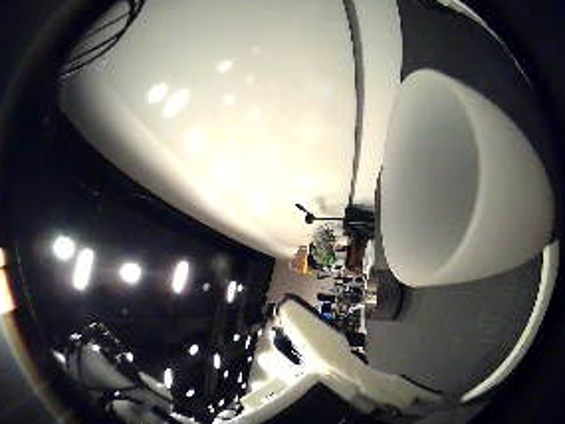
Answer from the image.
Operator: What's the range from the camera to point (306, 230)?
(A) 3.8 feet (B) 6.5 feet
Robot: (B) 6.5 feet
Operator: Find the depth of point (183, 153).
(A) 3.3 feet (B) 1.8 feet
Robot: (A) 3.3 feet
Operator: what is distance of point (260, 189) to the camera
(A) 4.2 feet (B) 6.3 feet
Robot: (A) 4.2 feet
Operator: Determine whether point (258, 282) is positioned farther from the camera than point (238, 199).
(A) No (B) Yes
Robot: (B) Yes
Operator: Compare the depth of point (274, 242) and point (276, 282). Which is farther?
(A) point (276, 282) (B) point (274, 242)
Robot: (A) point (276, 282)
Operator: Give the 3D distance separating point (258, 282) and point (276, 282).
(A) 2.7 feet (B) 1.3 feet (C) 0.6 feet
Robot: (A) 2.7 feet
